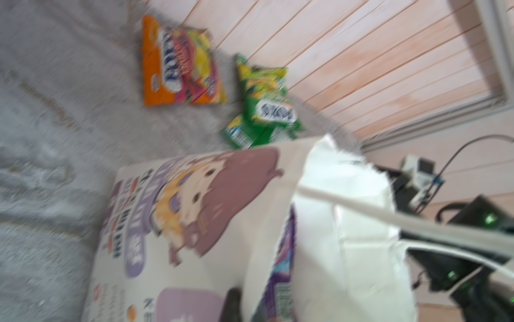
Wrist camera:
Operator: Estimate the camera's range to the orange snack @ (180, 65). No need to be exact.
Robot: 0.38 meters
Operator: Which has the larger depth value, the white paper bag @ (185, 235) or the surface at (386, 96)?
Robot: the surface at (386, 96)
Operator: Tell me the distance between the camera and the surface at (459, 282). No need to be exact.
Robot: 0.36 meters
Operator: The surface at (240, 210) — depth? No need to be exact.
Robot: 0.11 meters
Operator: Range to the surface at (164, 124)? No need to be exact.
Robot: 0.38 meters
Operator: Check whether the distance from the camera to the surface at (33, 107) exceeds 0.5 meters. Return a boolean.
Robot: false
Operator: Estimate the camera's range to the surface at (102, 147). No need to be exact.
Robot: 0.31 meters
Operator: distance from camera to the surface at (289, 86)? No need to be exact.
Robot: 0.63 meters
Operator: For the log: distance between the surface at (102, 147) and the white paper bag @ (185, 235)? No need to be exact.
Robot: 0.25 meters
